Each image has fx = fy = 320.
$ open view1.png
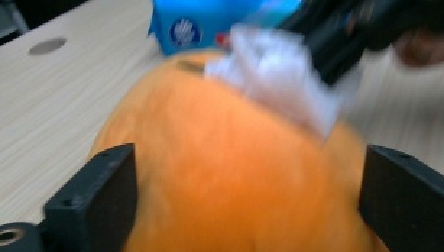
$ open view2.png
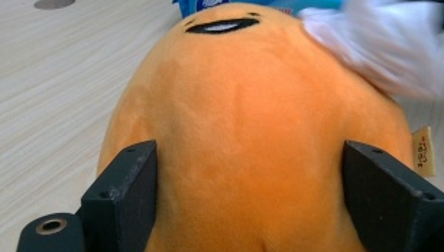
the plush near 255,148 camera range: 84 millimetres
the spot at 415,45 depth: 117 millimetres
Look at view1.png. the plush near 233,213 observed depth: 82 millimetres
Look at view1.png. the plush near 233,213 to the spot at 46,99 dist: 304 millimetres
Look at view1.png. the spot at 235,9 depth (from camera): 290 millimetres
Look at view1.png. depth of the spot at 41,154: 253 millimetres
